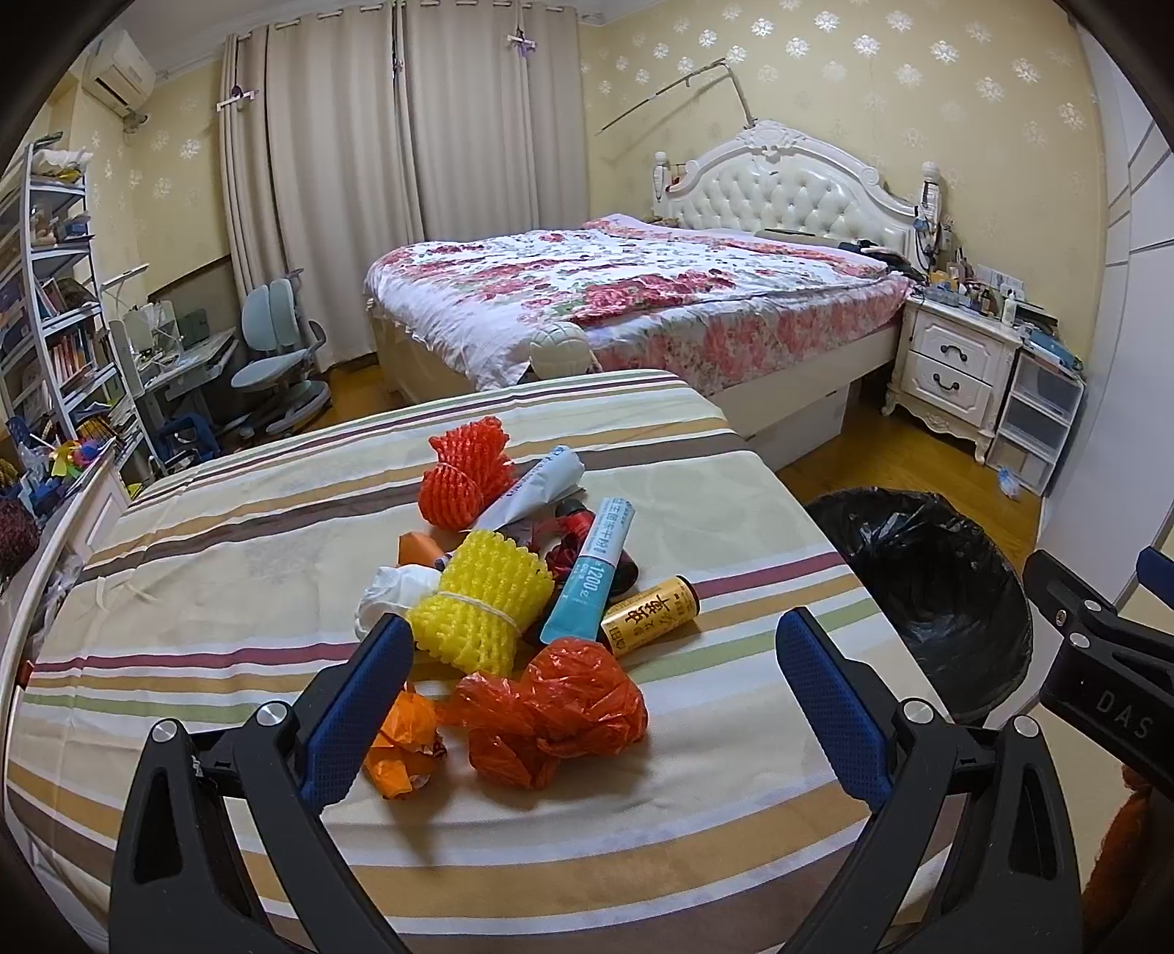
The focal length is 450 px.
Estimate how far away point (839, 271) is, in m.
1.230
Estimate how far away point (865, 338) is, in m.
1.299
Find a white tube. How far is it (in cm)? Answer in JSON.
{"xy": [538, 484], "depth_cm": 27.5}
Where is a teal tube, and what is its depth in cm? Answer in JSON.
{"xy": [591, 579], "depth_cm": 20.8}
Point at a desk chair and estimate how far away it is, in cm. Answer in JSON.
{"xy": [279, 366], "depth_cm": 177.6}
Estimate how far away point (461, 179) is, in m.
2.272
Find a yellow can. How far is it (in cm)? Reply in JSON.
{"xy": [649, 614], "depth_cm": 20.2}
